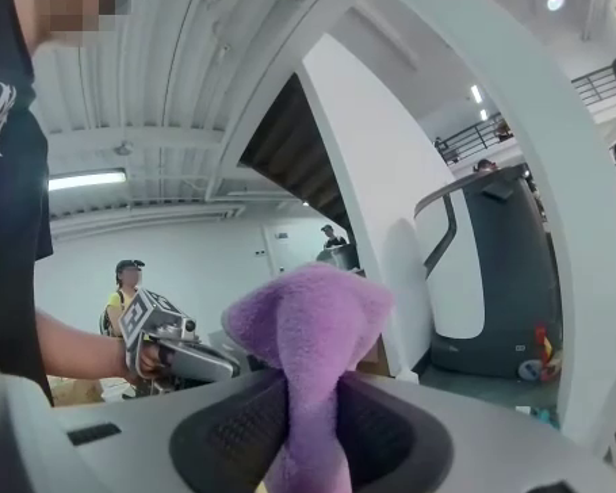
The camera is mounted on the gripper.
**Question:** Could you check if the spot at pixel (280, 374) is closer to the camera than 1 inch? Answer yes or no.
**Answer:** No.

**Question:** Please compare the spot at pixel (440, 279) and the spot at pixel (389, 149) and say which is nearer to the camera.
**Answer:** spot at pixel (440, 279)

**Question:** Using depth, how far is the spot at pixel (389, 149) from the spot at pixel (180, 329) (inches)? Just the number.
**Answer:** 70.4

